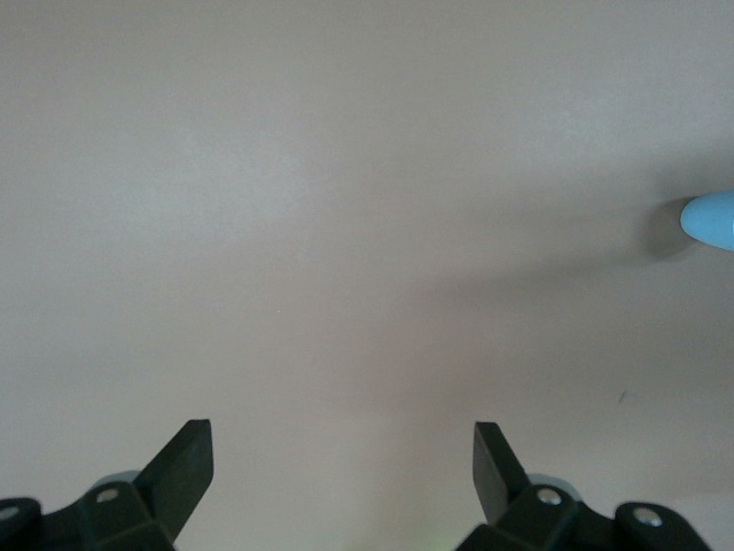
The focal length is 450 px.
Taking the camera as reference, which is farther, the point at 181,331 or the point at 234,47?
the point at 181,331

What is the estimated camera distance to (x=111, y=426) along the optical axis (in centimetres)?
63.7

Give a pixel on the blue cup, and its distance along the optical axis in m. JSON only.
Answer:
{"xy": [711, 222], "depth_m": 0.511}

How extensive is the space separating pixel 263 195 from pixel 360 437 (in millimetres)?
364

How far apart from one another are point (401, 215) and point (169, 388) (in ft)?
1.332

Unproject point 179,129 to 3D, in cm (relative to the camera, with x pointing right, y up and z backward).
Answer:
(-24.3, 19.2, -56.1)

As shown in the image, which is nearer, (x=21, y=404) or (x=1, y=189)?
(x=1, y=189)

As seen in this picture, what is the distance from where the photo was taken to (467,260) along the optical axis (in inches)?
23.23

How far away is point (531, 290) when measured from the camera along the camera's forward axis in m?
0.597

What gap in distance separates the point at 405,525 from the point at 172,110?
2.178 ft

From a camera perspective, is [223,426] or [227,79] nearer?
[227,79]

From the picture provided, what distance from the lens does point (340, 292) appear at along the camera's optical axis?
1.965 ft

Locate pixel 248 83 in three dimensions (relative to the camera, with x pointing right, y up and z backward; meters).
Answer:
(-0.152, 0.246, -0.551)

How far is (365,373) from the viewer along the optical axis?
62.0 cm

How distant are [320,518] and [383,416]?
0.191 m

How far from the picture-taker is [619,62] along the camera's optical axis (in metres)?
0.544

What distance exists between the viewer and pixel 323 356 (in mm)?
616

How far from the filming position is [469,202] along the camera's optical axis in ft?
1.890
